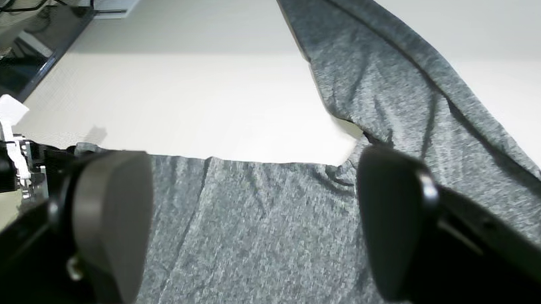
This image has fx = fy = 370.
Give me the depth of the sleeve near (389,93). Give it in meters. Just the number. 0.409
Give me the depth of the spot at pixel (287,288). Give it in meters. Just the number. 0.313
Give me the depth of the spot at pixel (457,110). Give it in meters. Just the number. 0.378
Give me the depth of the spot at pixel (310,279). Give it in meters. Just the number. 0.313
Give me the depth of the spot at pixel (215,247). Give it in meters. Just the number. 0.350
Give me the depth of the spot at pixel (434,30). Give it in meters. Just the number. 0.439
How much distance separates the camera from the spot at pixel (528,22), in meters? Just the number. 0.413
